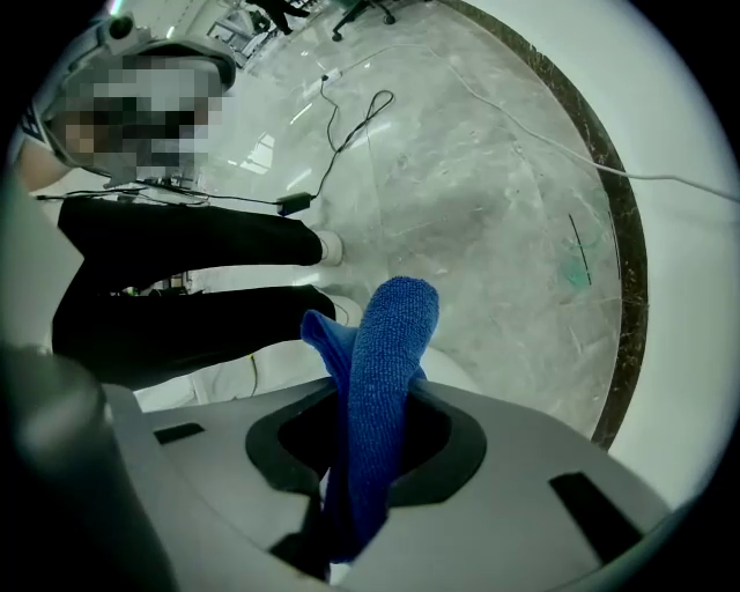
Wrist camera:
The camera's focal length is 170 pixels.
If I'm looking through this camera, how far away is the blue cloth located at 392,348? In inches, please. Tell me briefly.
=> It's roughly 3.2 inches from the lens.
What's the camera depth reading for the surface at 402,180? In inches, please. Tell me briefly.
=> Roughly 16.8 inches.
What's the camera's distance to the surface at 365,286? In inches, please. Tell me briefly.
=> The depth is 20.0 inches.
